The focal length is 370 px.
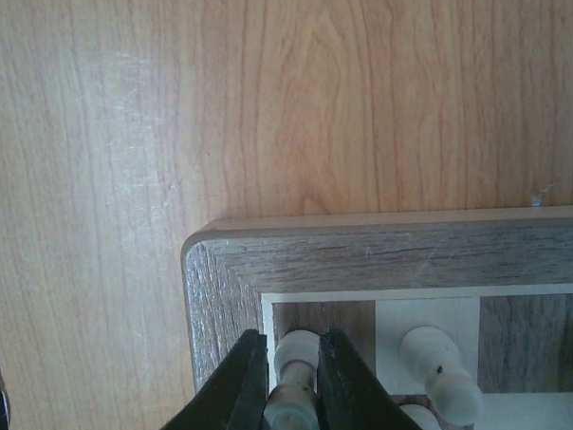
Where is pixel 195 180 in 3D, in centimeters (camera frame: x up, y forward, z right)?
(1.2, 13.0, -3.2)

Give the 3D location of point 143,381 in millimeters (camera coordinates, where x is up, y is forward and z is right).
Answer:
(-64, 143, -55)

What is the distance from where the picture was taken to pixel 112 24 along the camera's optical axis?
124 mm

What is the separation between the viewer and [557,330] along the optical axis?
0.106 m

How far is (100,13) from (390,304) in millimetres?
132

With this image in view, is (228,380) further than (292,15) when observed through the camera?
No

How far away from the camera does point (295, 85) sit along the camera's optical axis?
4.88 inches

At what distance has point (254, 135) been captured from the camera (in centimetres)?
12.7

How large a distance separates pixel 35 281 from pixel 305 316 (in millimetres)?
105

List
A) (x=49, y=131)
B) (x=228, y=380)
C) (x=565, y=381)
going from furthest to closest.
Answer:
(x=49, y=131) → (x=565, y=381) → (x=228, y=380)

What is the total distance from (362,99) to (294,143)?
0.027 m

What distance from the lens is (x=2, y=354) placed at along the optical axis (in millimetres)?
144

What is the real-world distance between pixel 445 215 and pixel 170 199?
0.093 m

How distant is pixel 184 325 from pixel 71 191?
0.064 metres

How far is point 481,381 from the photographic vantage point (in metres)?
0.109

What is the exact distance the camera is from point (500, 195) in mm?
126

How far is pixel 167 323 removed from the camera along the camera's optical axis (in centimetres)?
13.9

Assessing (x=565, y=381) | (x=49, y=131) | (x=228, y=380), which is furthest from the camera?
(x=49, y=131)

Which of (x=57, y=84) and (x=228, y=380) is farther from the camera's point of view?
(x=57, y=84)

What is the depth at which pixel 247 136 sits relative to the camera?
0.127 metres

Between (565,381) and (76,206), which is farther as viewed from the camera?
(76,206)

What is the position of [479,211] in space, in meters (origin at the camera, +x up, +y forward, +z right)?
(0.001, 0.122, 0.064)
